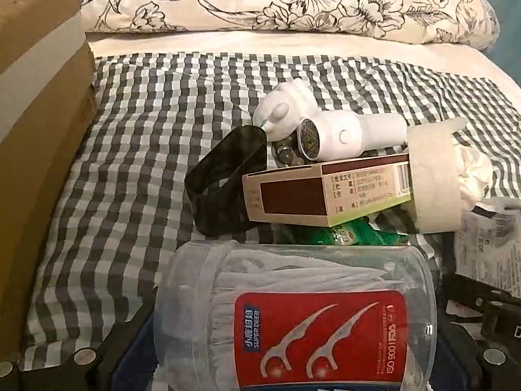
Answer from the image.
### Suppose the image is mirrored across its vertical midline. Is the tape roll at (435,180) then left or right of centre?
Left.

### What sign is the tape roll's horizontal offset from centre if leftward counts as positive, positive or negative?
Negative.

